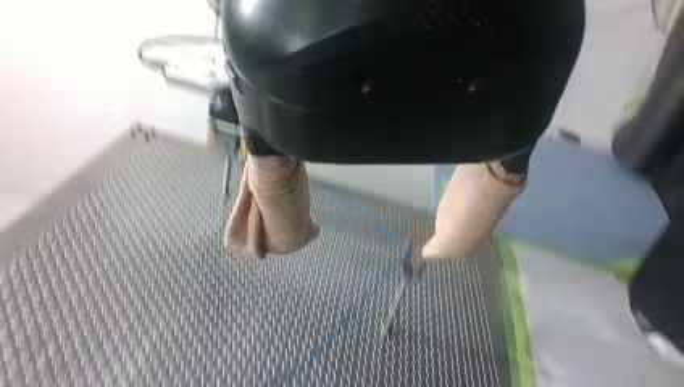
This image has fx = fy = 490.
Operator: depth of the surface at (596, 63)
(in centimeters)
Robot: 151.3 centimeters.
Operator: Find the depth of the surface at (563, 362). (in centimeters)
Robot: 79.6 centimeters.
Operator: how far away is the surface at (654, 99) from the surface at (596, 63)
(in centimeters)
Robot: 21.6 centimeters.
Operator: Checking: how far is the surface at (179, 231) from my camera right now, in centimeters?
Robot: 82.3 centimeters.
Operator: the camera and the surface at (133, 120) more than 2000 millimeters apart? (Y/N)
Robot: N.
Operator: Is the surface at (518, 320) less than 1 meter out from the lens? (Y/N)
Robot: Y.
